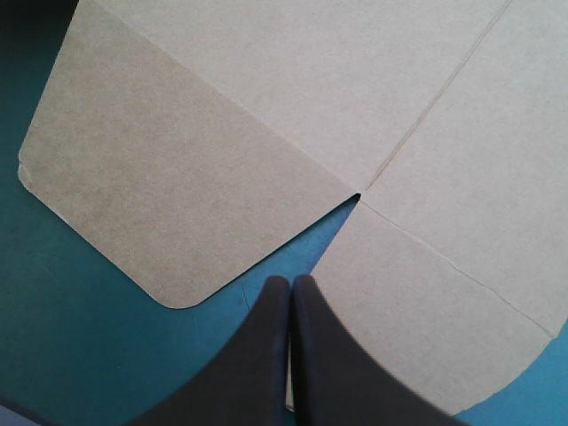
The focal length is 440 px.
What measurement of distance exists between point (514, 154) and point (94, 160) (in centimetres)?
20.2

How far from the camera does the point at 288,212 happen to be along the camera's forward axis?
20.5cm

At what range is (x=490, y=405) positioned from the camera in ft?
0.59

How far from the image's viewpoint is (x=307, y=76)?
225 millimetres

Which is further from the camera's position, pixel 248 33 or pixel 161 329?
pixel 248 33

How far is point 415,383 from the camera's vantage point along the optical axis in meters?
0.18

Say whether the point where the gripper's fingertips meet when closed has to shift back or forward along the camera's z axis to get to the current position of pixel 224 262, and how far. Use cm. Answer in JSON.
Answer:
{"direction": "forward", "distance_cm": 7.8}

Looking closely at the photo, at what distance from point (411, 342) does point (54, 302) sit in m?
0.16

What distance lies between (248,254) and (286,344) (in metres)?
0.11

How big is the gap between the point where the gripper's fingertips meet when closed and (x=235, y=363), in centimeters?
4.6

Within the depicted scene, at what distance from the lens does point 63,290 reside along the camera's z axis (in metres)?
0.20

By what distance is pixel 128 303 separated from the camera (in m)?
0.20

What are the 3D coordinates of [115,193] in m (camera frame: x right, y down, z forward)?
(-0.080, 0.001, 0.211)

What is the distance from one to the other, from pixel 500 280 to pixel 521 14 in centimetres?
13.9

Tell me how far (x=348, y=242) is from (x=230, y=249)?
0.05 meters

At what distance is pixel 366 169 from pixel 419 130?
0.107ft

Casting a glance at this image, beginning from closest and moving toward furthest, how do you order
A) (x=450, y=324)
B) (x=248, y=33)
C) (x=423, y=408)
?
(x=423, y=408)
(x=450, y=324)
(x=248, y=33)

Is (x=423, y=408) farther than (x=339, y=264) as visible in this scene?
No

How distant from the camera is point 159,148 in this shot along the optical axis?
8.54 inches

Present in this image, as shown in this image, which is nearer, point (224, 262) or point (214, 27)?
point (224, 262)

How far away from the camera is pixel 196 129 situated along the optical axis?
0.719 ft

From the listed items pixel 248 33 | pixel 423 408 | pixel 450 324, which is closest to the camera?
pixel 423 408

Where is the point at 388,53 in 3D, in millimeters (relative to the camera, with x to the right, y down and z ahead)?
(54, -72, 227)

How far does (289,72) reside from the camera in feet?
0.74

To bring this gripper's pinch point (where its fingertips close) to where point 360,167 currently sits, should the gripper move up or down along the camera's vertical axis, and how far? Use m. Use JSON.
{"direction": "up", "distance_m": 0.044}

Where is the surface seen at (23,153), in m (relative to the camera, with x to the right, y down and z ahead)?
(-0.129, -0.019, 0.220)

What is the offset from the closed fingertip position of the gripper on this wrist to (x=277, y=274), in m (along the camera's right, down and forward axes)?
(-0.004, 0.005, 0.078)
